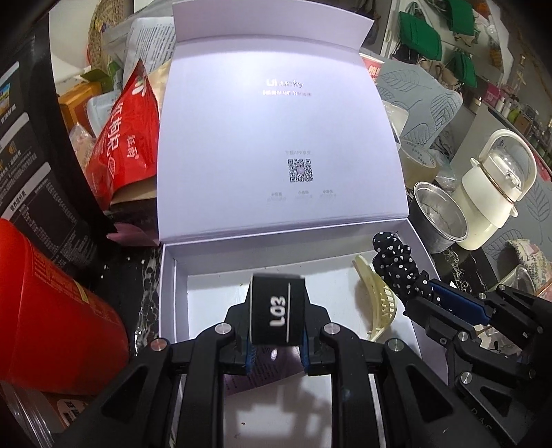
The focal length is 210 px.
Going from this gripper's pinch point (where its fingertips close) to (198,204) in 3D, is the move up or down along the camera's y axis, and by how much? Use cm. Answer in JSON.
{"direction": "up", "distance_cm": 5.5}

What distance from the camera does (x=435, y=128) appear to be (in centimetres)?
33.3

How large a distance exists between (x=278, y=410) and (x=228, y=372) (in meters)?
0.109

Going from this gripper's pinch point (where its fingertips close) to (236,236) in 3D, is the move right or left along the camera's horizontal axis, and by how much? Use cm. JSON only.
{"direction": "left", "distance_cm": 2.7}

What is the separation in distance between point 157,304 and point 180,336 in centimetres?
5.6

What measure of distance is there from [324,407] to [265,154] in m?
0.211

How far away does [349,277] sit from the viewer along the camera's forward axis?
7.84 inches

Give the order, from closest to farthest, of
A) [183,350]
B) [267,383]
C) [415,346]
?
[183,350]
[267,383]
[415,346]

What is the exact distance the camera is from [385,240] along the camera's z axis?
0.472 ft

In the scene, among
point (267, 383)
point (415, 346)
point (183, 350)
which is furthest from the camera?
point (415, 346)

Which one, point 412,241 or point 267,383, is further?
point 412,241

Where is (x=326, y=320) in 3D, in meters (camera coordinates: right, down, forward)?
(0.023, 0.039, 0.088)

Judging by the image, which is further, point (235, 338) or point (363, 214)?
point (363, 214)

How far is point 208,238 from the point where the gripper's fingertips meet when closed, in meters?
0.059

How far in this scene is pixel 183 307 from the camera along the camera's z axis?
157 mm

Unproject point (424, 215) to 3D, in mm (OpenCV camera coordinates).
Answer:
(168, -20, 194)

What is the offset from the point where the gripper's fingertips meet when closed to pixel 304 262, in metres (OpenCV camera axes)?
(0.029, -0.006, 0.072)

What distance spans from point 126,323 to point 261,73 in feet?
0.888

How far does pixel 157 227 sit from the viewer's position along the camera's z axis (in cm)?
18.6

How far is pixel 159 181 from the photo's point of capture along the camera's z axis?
0.140 meters

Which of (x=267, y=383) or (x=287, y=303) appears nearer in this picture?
(x=287, y=303)

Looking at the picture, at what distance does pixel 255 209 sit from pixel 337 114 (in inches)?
4.62

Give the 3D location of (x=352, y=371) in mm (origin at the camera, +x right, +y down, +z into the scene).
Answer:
(25, 45, 55)

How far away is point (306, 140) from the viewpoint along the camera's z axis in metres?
0.161

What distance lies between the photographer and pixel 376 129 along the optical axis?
0.175m

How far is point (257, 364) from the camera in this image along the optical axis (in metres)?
0.134
